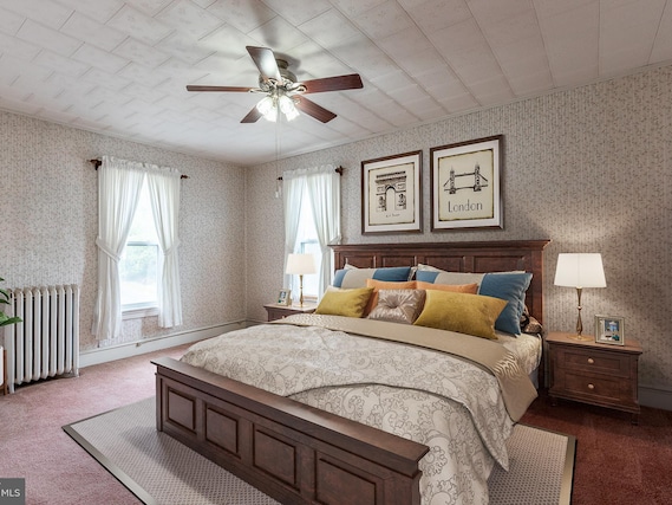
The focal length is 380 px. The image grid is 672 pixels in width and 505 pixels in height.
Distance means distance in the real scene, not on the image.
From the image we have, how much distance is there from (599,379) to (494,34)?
259 centimetres

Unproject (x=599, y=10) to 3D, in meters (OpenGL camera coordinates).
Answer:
(1.54, 1.42, -2.26)

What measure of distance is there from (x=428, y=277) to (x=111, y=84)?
3224 millimetres

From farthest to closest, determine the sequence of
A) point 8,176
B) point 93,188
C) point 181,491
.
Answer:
point 93,188, point 8,176, point 181,491

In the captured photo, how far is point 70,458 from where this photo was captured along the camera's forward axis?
2.33m

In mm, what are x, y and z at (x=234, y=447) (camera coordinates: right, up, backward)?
(-582, -1112, -2121)

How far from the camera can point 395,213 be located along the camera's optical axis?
441 centimetres

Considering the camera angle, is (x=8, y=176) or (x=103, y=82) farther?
(x=8, y=176)

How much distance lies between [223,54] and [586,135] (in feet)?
10.0

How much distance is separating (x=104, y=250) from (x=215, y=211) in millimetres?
1675

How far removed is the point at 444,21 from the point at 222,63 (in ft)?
5.13

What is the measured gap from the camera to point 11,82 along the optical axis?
297 cm

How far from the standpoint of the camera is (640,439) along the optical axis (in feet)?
8.59

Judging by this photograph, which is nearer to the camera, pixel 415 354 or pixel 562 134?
pixel 415 354

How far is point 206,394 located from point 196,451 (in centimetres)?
42

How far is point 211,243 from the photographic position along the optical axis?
5.50 m

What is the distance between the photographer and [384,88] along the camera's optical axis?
3.26m

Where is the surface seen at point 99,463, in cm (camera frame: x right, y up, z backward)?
(-147, -131, -227)

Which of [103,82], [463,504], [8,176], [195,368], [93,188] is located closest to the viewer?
[463,504]

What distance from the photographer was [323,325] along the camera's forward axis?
2938 mm

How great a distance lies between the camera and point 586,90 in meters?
3.31

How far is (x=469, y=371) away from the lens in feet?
6.47

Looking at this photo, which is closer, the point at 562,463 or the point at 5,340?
the point at 562,463
